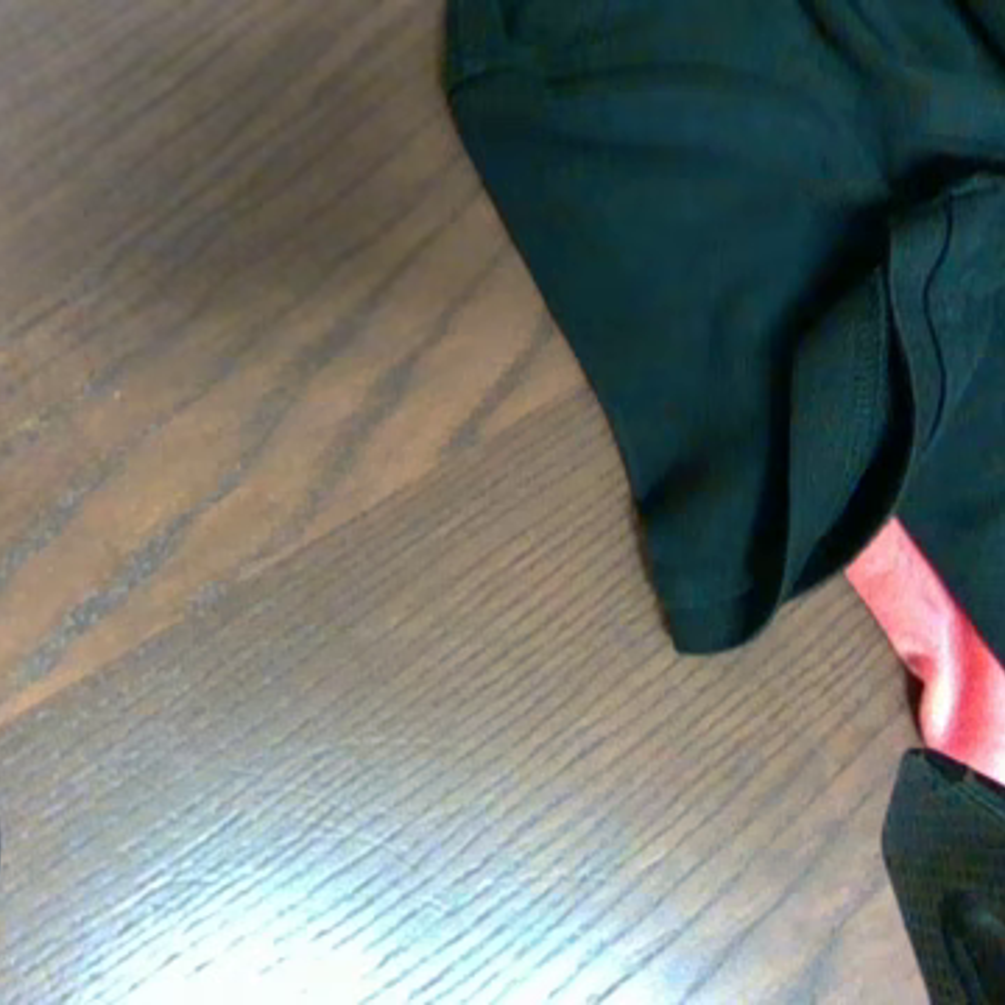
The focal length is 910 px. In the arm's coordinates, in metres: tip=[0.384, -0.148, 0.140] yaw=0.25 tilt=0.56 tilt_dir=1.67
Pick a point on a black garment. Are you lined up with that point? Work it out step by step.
Black garment: at (922, 233)
Going straight down, the gripper lands at: (385, 696)
Gap right in the picture ≈ 0.138 m
Gap up in the picture ≈ 0.122 m
Picture right, in the arm's axes = (cos(yaw), sin(yaw)) = (cos(0.25), sin(0.25)) = (0.969, 0.247)
Picture up, in the arm's axes = (-sin(yaw), cos(yaw)) = (-0.247, 0.969)
Move = gap right * picture right + gap up * picture up = 0.138 * (0.969, 0.247) + 0.122 * (-0.247, 0.969) = (0.104, 0.152) m
Goal = tip + move = (0.384, -0.148) + (0.104, 0.152) = (0.488, 0.004) m
Distance to move = sqrt(0.104^2 + 0.152^2) = 0.184 m
Lined up (within 0.02 m)? 0.184 >= 0.02, so no
